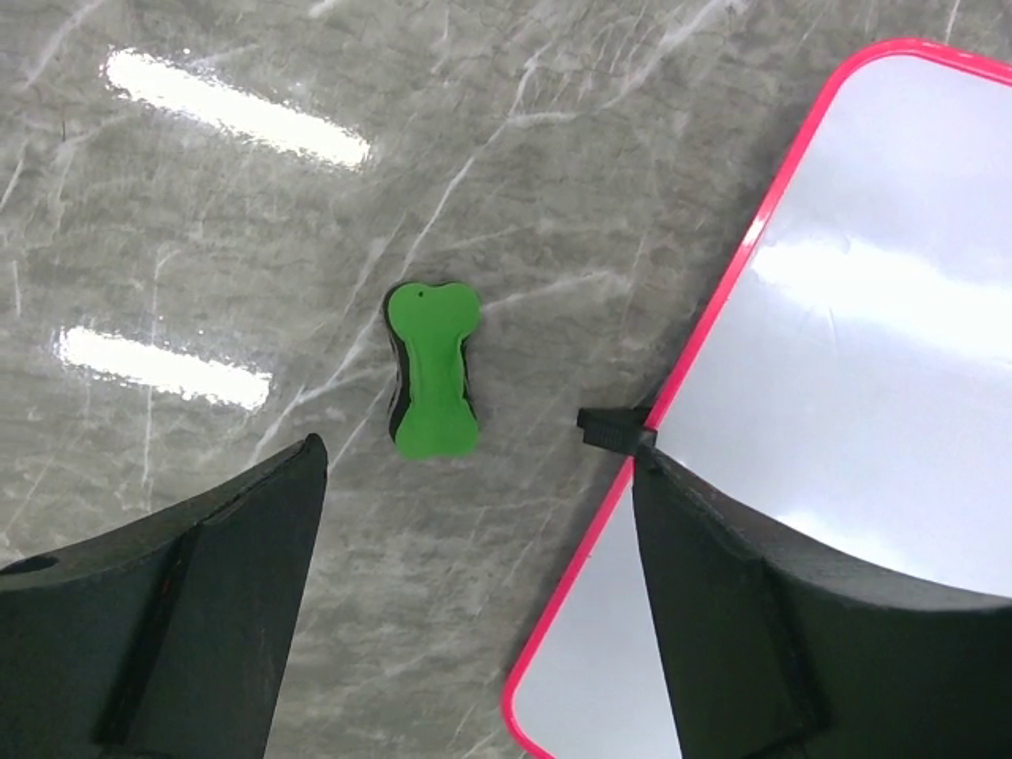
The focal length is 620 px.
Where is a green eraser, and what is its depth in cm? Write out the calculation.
Position in the image: (430, 320)
Edges: (431, 285), (431, 456)
Size in pixels = 456 - 285 = 171 px
Actual size ~ 7.1 cm
Distance from the camera = focal length * actual size / size in pixels = 620 * 7.1 / 171 = 25.7 cm
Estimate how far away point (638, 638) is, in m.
0.307
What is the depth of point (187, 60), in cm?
22.4
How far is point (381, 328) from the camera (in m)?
0.264
